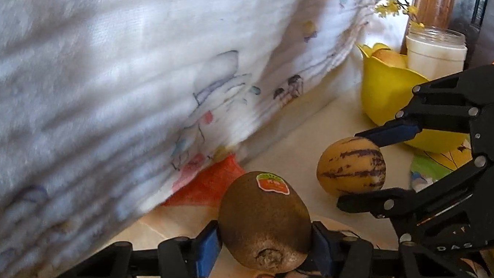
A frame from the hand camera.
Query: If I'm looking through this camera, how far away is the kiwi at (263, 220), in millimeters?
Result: The depth is 127 millimeters.
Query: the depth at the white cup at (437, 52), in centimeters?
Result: It's 25.2 centimeters away.
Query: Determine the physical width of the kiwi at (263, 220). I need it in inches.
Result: I'd estimate 1.9 inches.
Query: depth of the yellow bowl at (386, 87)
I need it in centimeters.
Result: I'd estimate 29.1 centimeters.
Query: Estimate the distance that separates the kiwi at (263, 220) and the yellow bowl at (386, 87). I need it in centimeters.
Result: Straight line: 24.6 centimeters.
